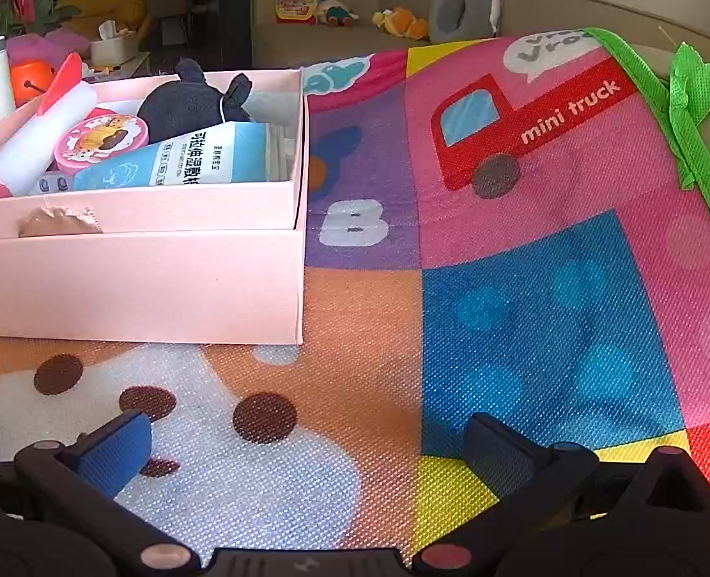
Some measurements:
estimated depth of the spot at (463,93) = 0.280 m
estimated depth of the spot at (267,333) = 0.180 m
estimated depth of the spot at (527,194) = 0.218 m
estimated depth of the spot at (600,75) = 0.208 m
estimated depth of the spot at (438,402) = 0.167 m
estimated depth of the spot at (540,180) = 0.216 m
